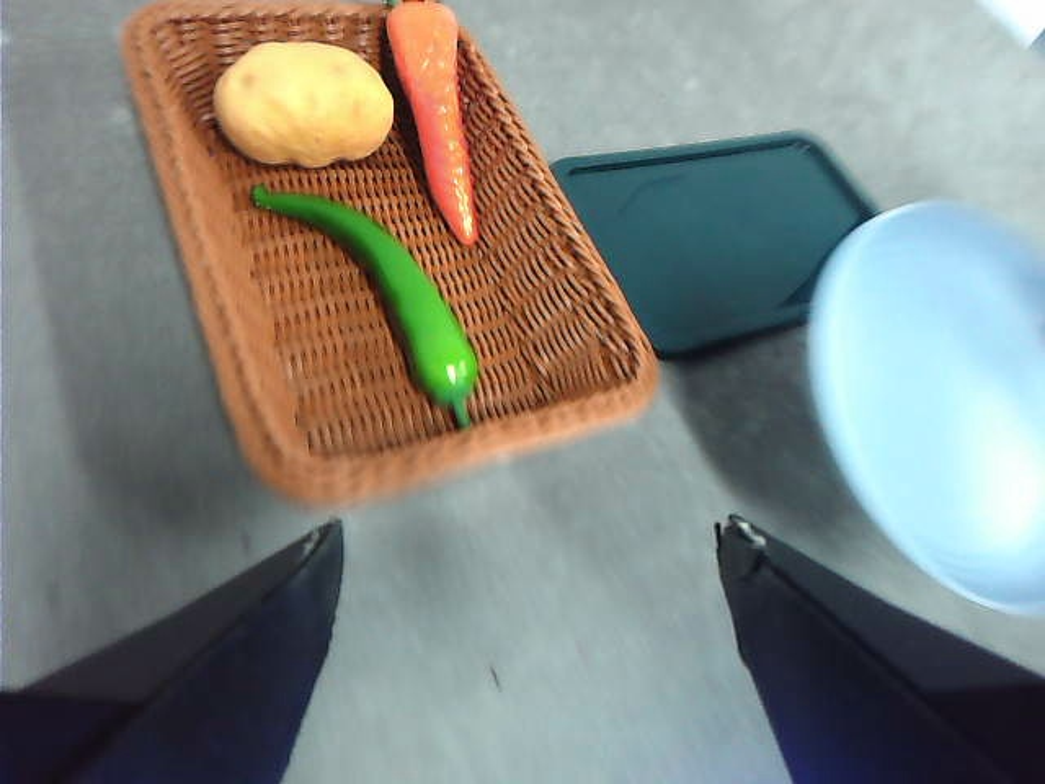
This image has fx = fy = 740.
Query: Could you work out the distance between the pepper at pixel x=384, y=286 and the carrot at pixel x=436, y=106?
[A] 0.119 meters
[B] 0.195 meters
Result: [A]
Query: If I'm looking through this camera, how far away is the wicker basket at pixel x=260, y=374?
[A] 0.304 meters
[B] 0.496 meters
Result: [A]
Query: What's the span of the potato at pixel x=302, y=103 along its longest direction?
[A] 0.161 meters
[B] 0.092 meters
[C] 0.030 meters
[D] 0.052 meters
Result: [B]
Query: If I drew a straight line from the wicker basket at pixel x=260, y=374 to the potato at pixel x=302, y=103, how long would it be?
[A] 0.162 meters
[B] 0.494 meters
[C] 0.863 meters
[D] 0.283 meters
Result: [A]
